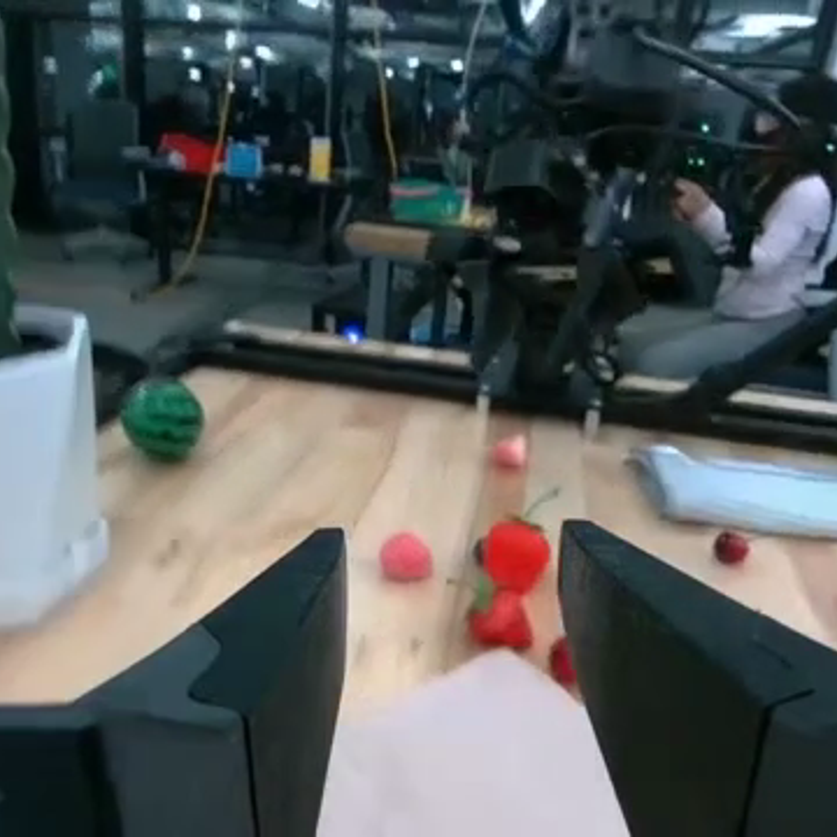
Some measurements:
How wide is the green ball from the gripper's point of view?
=> That'd be about 6 cm.
The green ball is how far from the camera?
=> Around 57 cm.
